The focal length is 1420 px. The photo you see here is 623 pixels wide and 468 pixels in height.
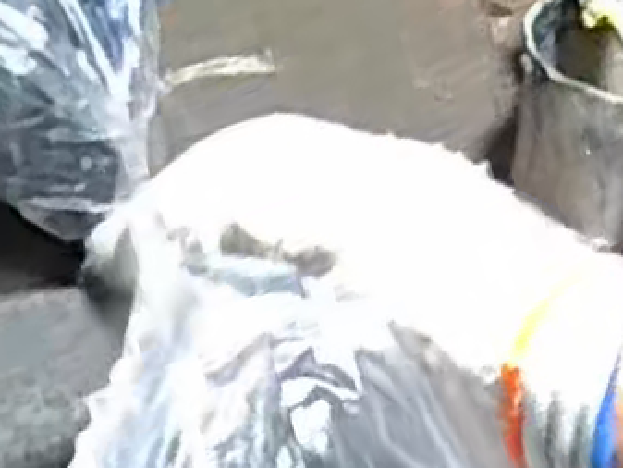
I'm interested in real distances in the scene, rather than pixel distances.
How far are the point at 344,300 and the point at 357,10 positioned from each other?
359 millimetres

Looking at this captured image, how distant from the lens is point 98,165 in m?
0.539

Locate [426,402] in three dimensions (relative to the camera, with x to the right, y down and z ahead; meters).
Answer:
(0.029, 0.043, 0.360)

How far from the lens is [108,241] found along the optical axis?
0.410 metres

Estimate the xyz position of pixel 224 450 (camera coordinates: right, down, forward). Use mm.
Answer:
(-20, 50, 328)

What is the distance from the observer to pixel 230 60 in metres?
0.680

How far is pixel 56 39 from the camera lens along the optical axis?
0.525 m

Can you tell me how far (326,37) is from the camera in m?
0.686

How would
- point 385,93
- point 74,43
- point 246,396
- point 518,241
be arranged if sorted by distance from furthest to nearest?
point 385,93
point 74,43
point 518,241
point 246,396

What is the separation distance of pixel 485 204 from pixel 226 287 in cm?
7.4

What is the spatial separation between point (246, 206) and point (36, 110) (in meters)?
0.146

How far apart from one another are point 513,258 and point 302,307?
0.057 metres

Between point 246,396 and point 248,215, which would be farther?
point 248,215

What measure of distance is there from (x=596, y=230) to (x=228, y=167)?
196mm

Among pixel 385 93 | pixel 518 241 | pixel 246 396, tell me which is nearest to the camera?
pixel 246 396

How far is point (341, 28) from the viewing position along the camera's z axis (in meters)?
0.691

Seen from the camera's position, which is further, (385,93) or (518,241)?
(385,93)

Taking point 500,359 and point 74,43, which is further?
point 74,43

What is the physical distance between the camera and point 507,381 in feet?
1.166

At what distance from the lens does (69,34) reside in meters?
0.532

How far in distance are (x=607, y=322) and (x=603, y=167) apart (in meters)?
0.195

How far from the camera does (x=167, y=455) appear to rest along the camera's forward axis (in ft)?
1.034

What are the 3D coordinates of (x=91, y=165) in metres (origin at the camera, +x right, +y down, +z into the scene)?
(-0.081, -0.025, 0.538)
